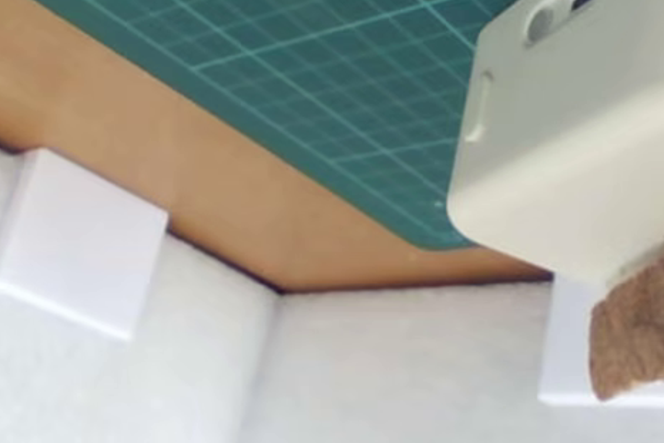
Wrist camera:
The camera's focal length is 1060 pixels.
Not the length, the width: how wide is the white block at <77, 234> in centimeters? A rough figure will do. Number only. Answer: 8
